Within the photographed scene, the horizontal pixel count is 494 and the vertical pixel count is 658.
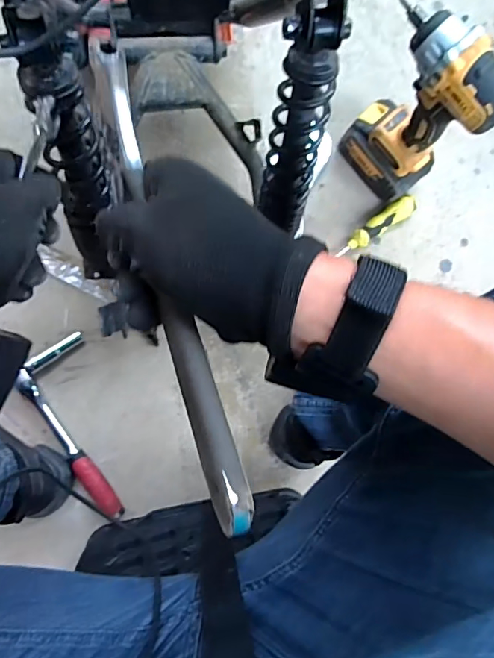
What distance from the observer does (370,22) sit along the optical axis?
73.8cm

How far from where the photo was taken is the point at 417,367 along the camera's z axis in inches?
8.04

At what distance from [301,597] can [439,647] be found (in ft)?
0.31

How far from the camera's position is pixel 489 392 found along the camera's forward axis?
0.20 meters

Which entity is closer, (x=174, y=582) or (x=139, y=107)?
(x=174, y=582)

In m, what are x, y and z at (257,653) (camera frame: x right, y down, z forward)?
(0.008, 0.229, 0.342)

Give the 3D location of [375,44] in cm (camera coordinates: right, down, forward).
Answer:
(19.6, -43.4, 73.9)

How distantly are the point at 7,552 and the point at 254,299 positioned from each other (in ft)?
2.01

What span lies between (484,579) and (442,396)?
0.15 metres

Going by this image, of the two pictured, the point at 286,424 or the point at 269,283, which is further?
the point at 286,424

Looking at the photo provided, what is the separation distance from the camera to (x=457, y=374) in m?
0.20

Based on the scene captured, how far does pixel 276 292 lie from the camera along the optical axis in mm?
202

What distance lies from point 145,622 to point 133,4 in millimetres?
420

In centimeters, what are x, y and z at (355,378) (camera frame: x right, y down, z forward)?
(4.8, 2.2, 21.4)

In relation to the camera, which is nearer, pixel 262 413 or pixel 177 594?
pixel 177 594

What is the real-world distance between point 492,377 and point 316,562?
23.3 centimetres

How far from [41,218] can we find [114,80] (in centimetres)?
9.0

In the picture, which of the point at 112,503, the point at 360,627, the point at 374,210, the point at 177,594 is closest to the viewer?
the point at 360,627

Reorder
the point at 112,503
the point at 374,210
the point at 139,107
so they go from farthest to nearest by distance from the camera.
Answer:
the point at 374,210 → the point at 112,503 → the point at 139,107

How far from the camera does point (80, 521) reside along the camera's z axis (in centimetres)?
65.4

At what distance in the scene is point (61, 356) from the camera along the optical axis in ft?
2.12

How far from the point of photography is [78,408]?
2.180ft

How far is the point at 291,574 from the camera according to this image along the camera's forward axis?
372 millimetres
